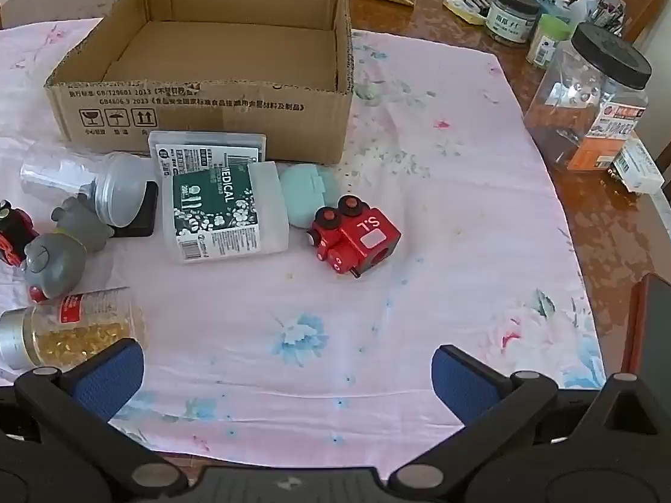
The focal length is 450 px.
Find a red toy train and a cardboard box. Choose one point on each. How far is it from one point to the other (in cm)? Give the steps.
Red toy train: at (352, 237), depth ≈ 30.8 cm
Cardboard box: at (242, 55), depth ≈ 46.6 cm
Offset across the image ≈ 22.5 cm
Depth offset = 46.6 - 30.8 = 15.8 cm
Straight-line distance = √(offset across the image² + depth offset²) = √(22.5² + 15.8²) = 27.5 cm
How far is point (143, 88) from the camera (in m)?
0.320
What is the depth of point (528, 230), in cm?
35.8
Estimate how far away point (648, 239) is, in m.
0.371
